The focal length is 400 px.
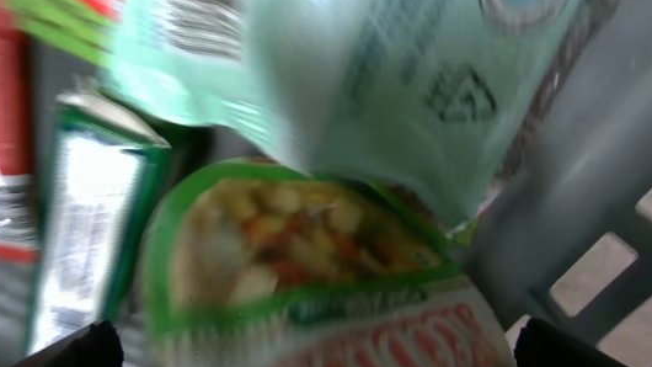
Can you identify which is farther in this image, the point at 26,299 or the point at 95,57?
the point at 26,299

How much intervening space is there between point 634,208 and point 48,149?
0.183 metres

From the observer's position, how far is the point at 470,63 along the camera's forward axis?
0.214 feet

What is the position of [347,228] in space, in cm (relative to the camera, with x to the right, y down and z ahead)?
(0.5, 1.0, 9.2)

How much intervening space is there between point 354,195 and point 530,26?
5.3cm

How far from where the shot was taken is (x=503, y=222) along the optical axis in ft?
0.444

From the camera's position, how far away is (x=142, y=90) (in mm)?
86

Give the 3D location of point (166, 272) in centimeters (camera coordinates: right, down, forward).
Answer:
(-2.9, 1.6, 7.1)

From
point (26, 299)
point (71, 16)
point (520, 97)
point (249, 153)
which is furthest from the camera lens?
point (26, 299)

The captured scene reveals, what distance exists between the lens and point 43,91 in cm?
12.3

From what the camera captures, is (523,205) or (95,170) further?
(523,205)

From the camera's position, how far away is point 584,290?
4.69 inches

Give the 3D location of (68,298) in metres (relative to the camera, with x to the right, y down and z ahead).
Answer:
(-0.077, 0.034, 0.116)

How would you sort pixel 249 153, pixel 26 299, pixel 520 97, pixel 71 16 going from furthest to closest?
1. pixel 26 299
2. pixel 249 153
3. pixel 71 16
4. pixel 520 97

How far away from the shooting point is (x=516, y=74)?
6.6cm

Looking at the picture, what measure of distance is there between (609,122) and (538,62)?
2.97 inches

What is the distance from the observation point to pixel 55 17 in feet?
0.317

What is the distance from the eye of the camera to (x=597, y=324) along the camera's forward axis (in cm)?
11.2

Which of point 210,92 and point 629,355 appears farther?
point 629,355

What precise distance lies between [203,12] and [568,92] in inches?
4.15

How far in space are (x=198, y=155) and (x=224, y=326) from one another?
0.072 meters

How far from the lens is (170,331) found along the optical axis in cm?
6.5
